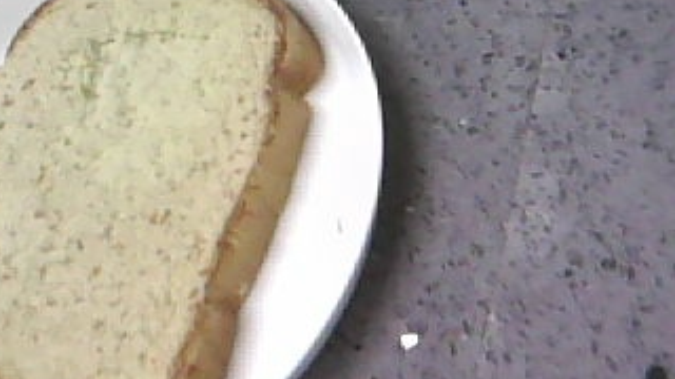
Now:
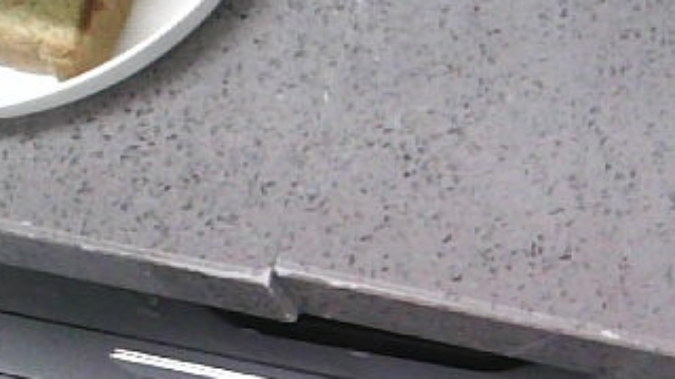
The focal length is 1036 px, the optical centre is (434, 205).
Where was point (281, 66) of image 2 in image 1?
out of view
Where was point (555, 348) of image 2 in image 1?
out of view
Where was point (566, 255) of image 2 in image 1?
out of view
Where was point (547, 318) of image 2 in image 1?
out of view
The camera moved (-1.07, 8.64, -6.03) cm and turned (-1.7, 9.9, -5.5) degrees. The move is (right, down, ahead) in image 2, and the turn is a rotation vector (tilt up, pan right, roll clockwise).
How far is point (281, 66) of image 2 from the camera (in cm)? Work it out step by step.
In image 1: out of view, so can't triangulate
Estimated depth: about 32.2 cm
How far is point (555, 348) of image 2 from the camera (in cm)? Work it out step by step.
In image 1: out of view, so can't triangulate
Estimated depth: about 29.7 cm
